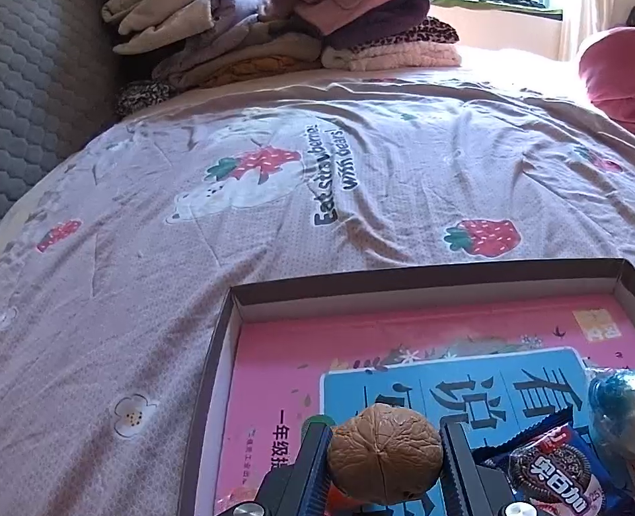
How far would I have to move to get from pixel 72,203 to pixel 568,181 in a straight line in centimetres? 65.1 cm
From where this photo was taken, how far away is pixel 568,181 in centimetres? 41.0 cm
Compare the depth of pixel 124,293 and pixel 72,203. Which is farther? pixel 72,203
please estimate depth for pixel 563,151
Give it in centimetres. 46.8 cm
